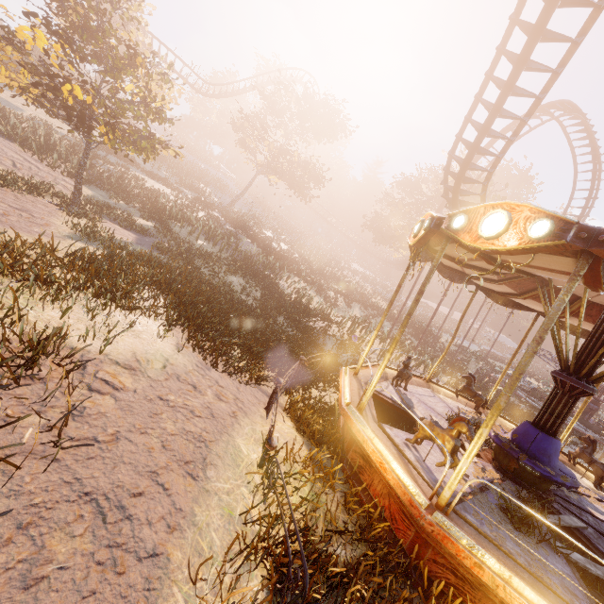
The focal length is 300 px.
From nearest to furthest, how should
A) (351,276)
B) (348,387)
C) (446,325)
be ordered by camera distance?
(348,387), (351,276), (446,325)

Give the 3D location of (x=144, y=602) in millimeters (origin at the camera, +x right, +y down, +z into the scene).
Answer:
(-1184, 2265, 2275)

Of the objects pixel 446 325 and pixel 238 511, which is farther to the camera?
pixel 446 325

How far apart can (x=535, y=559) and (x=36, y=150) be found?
20988mm

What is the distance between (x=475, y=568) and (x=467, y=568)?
0.24m

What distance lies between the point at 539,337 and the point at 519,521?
10.0 feet

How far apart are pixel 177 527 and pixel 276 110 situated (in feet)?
112

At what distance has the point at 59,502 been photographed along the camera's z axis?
2447 millimetres

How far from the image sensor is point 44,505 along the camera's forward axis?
2.38 m

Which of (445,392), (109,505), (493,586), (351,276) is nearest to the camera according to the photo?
(109,505)

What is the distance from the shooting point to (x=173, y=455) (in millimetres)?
3453

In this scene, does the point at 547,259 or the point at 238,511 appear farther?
the point at 547,259

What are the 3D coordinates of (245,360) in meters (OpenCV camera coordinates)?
(-1.38, 1.42, 7.41)

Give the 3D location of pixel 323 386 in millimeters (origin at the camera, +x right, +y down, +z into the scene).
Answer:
(712, 2834, 10133)

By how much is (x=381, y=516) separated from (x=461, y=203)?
1674cm

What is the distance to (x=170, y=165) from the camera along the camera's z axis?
3253 centimetres

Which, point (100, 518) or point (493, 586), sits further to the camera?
point (493, 586)

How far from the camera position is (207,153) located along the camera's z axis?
69.8 meters

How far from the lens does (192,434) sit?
3930 millimetres

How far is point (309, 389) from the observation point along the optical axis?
9.27 metres

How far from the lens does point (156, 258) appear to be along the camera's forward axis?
9586 millimetres

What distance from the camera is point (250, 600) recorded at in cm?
274

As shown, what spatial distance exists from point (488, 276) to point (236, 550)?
280 inches
